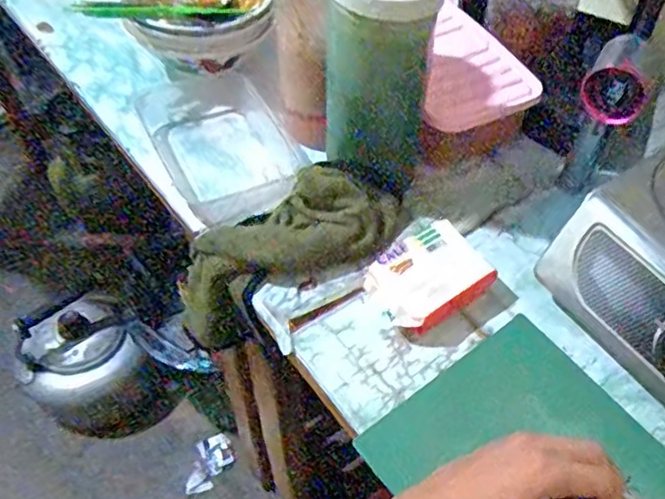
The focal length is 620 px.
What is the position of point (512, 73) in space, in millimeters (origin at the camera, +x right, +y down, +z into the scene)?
(187, -182, 626)

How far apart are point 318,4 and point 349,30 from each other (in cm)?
4.3

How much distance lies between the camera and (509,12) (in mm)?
683

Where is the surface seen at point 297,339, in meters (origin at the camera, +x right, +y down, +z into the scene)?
(-0.027, 0.073, 0.507)

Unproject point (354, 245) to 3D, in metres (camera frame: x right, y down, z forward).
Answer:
(0.021, -0.003, 0.557)

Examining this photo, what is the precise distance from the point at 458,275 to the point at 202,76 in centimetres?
34.3

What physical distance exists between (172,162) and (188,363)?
0.213 m

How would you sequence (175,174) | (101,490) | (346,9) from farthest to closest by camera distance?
(175,174), (101,490), (346,9)

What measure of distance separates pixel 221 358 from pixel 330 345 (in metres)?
0.100

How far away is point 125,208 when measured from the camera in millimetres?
506

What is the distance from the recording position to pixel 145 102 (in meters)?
0.670

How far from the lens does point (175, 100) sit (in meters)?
0.671

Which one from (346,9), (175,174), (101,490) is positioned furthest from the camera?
(175,174)

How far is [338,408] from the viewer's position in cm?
47.6

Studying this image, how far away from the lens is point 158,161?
0.649m

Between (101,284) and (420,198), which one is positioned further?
(420,198)

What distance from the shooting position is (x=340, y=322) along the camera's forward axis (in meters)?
0.516

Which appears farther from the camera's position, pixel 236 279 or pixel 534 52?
pixel 534 52

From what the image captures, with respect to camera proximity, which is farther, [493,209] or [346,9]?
[493,209]

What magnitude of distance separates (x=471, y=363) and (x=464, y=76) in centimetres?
30.3

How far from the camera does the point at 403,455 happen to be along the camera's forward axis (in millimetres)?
486

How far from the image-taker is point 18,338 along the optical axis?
496 mm

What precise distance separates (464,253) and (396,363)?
113 mm
